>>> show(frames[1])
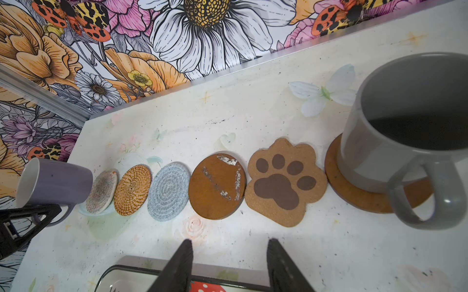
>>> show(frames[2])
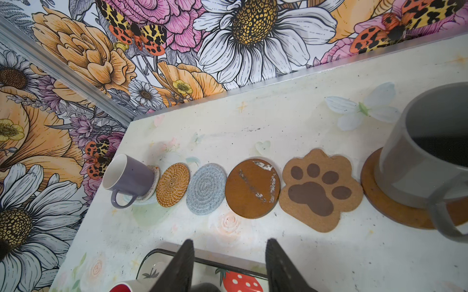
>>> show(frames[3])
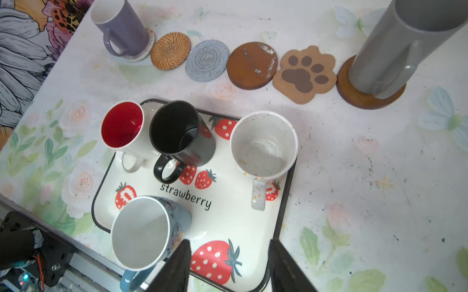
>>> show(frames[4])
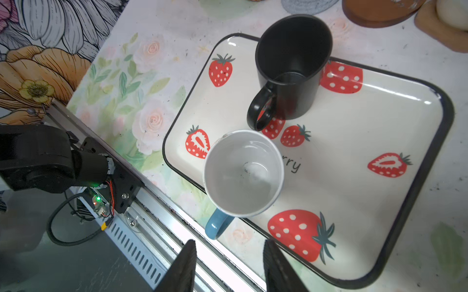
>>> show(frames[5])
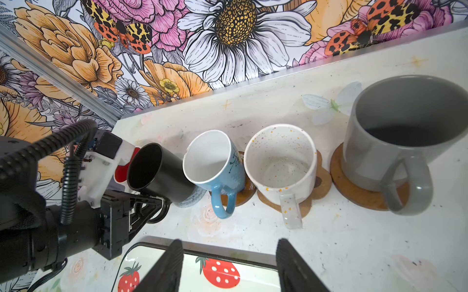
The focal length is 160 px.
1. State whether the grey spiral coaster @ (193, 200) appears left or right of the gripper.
left
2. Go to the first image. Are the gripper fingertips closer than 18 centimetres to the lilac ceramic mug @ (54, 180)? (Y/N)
N
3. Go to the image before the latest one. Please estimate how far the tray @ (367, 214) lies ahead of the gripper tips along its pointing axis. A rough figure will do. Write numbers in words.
nine centimetres
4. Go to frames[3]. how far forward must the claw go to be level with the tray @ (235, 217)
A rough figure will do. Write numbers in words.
fifteen centimetres
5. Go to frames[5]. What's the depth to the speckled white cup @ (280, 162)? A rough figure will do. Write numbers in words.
twenty-nine centimetres
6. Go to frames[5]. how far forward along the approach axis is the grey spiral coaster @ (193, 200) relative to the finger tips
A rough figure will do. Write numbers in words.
twenty-one centimetres
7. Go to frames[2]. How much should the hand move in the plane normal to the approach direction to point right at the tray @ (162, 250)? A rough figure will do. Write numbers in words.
left by thirteen centimetres, down by twenty-two centimetres
